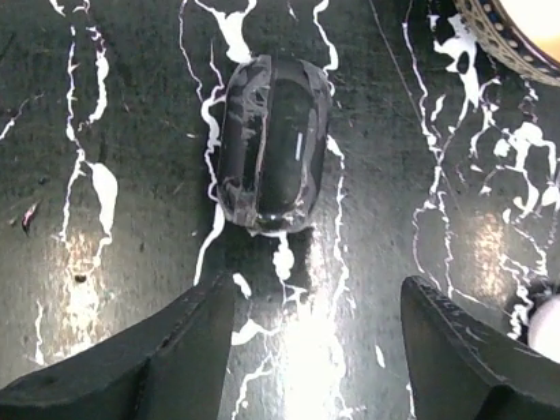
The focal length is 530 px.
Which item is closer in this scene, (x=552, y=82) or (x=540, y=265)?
(x=552, y=82)

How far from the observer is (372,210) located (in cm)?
22.6

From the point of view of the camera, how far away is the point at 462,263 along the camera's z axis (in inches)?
9.18

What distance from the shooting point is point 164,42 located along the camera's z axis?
210mm

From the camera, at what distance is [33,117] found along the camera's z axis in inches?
8.11

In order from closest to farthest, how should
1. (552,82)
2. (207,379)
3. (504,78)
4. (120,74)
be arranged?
(207,379) → (552,82) → (120,74) → (504,78)

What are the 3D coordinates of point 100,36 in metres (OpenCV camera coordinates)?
(-0.068, -0.066, 0.207)

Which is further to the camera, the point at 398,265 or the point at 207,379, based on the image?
the point at 398,265

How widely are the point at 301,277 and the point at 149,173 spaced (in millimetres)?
75

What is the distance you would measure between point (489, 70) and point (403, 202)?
70 mm

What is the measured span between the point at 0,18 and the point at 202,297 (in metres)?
0.148

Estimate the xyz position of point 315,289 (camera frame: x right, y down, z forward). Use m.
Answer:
(0.015, 0.034, 0.225)

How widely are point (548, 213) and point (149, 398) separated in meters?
0.216

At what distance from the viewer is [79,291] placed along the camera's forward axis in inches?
8.38

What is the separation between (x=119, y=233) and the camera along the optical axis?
213 mm

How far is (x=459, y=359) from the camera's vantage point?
0.088 metres

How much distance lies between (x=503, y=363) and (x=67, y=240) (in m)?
0.175

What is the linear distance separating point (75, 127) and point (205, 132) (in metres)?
0.048

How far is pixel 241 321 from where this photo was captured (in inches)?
8.76

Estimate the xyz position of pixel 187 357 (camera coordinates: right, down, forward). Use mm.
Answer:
(-17, 27, 100)

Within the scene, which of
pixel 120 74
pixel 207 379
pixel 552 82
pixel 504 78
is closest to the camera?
pixel 207 379

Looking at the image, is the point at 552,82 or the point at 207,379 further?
the point at 552,82

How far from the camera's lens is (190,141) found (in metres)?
0.214
